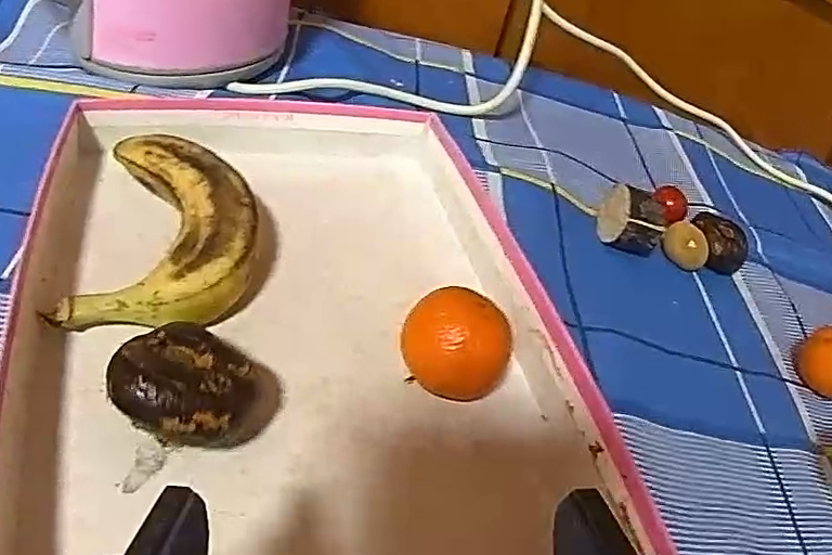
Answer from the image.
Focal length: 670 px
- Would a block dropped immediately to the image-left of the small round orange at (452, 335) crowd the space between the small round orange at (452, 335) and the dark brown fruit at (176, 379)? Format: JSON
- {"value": "yes"}
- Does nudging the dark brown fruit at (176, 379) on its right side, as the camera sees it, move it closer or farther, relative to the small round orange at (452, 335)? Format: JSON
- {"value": "farther"}
